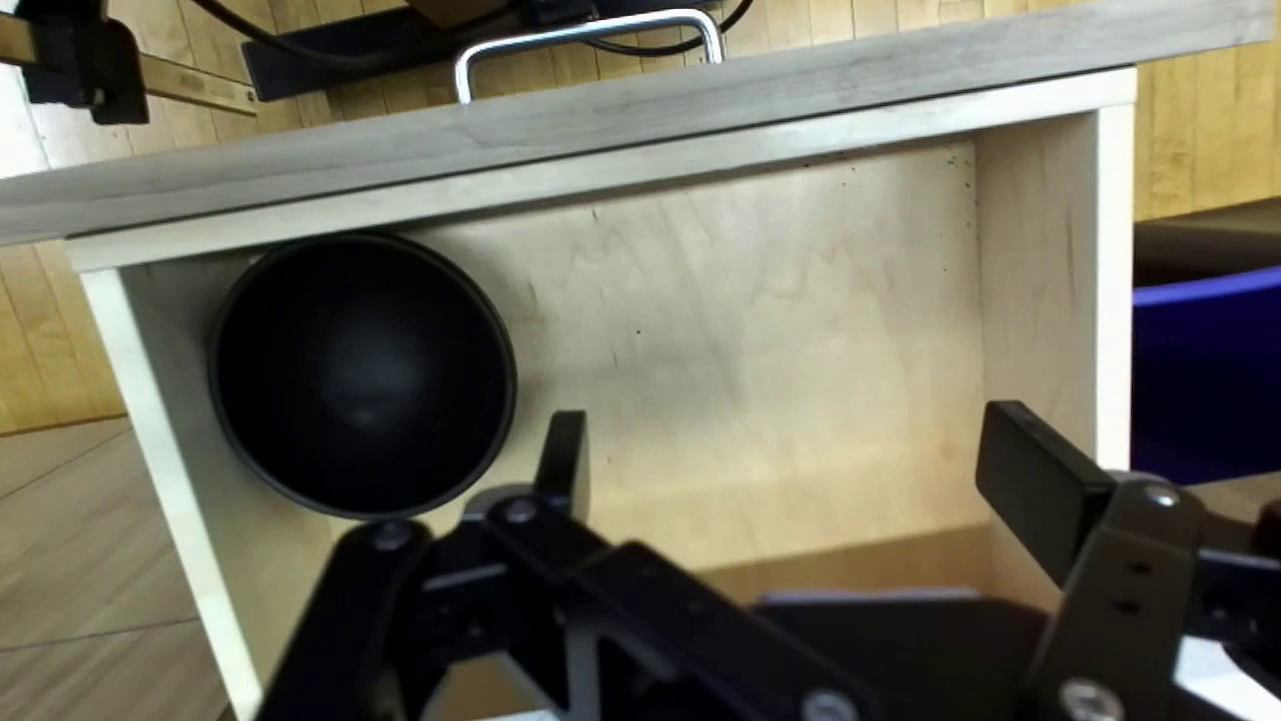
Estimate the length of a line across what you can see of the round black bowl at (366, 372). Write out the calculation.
True span ≈ 12.1 cm
Opposite edges: (210, 385), (514, 367)
Span in pixels = √((514 - 210)² + (385 - 367)²) = 305 px
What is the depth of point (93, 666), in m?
0.40
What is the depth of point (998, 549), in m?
0.39
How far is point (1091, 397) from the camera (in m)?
0.28
